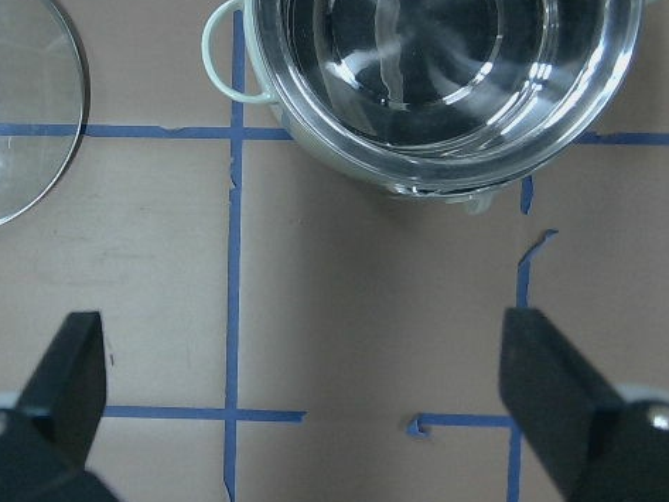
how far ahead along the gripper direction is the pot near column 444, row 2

14.3 in

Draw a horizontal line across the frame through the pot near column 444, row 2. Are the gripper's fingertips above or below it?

Below

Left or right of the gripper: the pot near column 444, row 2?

Right

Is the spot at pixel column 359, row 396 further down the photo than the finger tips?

Yes

